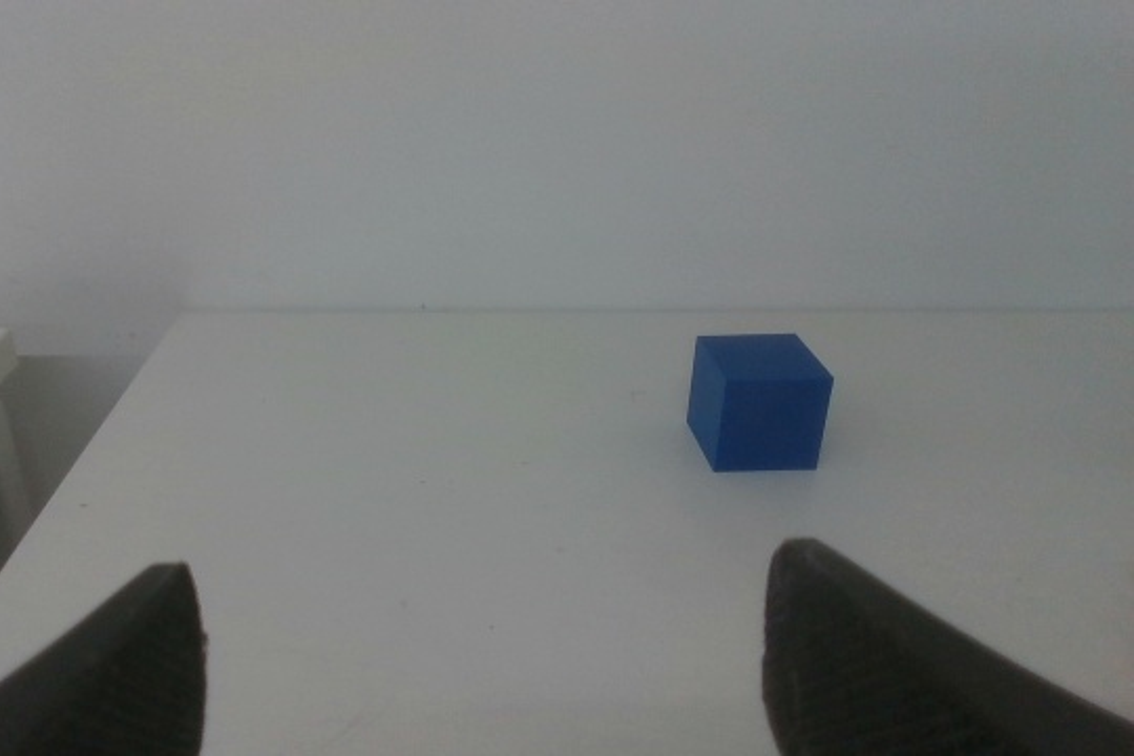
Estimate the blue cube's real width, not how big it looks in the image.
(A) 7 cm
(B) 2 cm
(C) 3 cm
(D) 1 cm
(A) 7 cm
